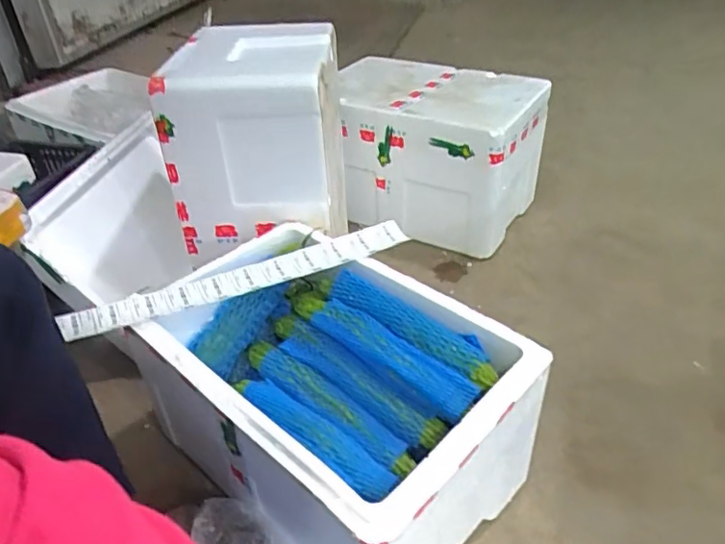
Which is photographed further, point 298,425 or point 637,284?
point 637,284

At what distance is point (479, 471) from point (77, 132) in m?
0.950

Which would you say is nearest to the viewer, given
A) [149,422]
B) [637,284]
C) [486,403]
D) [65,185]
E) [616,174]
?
[486,403]

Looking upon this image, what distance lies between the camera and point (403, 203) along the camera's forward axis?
1183 mm

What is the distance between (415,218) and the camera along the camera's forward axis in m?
1.188

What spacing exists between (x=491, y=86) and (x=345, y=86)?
0.294m

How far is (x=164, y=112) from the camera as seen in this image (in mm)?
787

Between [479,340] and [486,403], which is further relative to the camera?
[479,340]

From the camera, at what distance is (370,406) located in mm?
681

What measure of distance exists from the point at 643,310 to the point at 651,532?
43.3 cm

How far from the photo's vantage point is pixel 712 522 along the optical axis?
72.1 centimetres

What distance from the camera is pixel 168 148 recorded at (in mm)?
830

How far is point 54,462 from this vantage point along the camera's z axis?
1.051 ft

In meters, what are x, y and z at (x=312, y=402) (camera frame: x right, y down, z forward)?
(-0.061, 0.158, 0.710)

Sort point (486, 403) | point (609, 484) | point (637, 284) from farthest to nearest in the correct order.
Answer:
point (637, 284), point (609, 484), point (486, 403)

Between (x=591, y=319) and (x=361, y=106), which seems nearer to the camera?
(x=591, y=319)

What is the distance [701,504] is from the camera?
0.742 meters

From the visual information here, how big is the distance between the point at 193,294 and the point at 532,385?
411mm

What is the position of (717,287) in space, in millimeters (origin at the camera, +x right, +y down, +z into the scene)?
(653, 29, 1076)

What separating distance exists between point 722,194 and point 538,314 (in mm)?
627

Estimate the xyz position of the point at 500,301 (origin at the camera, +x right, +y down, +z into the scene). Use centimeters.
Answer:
(24.9, 5.3, 105.5)

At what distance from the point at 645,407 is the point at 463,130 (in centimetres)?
54.2

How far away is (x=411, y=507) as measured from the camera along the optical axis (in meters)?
0.500
